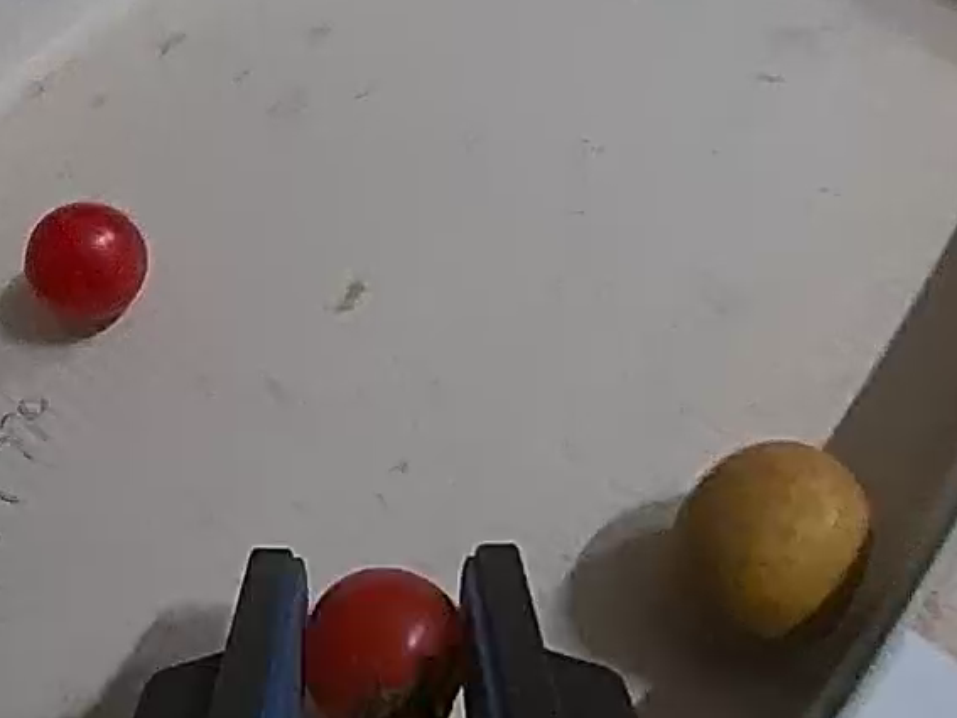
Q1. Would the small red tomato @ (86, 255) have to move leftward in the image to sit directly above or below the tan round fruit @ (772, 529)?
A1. no

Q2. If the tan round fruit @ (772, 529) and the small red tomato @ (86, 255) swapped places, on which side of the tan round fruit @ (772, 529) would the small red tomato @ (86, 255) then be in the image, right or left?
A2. right

